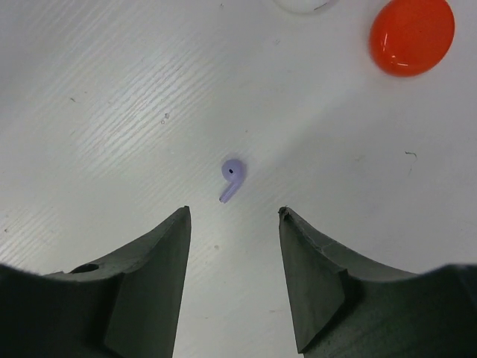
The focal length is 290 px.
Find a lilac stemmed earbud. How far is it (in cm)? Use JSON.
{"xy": [232, 178], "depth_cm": 20.4}
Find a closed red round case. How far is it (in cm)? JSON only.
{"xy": [411, 33], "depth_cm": 17.3}
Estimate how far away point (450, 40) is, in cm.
17.5
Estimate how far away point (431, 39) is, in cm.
17.4
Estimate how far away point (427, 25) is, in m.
0.172
